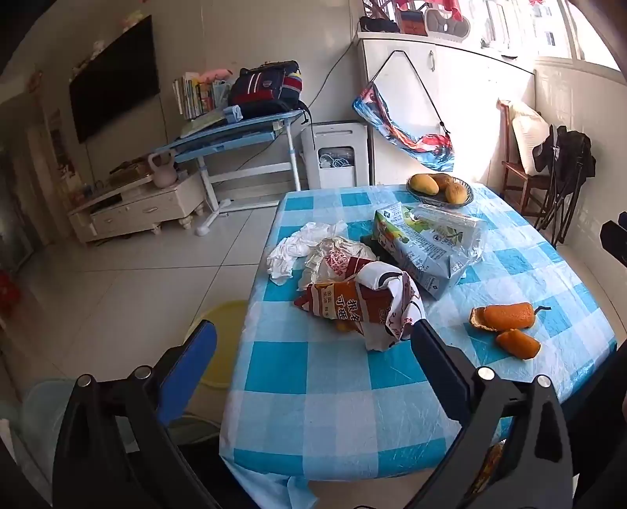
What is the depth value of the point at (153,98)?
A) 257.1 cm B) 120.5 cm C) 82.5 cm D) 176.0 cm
B
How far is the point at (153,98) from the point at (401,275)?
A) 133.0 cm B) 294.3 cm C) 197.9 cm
C
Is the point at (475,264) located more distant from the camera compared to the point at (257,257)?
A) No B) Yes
A
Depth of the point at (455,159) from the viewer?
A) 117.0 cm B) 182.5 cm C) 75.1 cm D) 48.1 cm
A
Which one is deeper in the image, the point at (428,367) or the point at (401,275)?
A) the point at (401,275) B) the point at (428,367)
A
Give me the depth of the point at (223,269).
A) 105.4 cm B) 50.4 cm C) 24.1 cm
A
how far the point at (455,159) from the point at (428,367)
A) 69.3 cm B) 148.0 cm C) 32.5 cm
B
